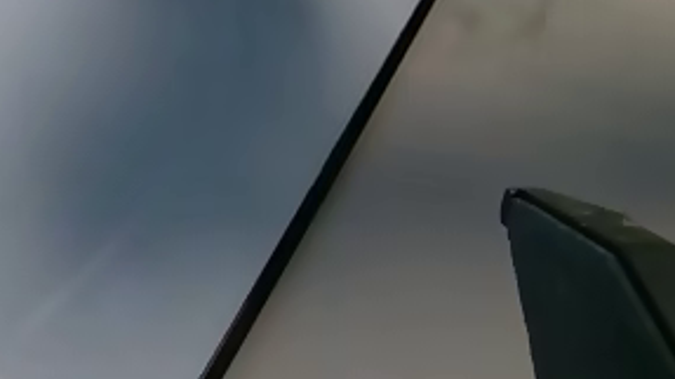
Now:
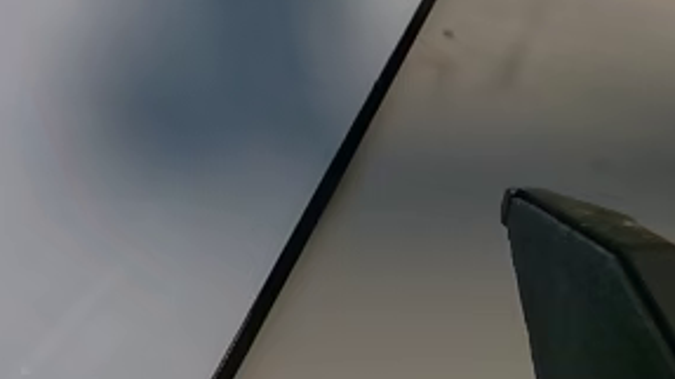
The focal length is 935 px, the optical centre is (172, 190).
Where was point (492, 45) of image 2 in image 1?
[516, 0]
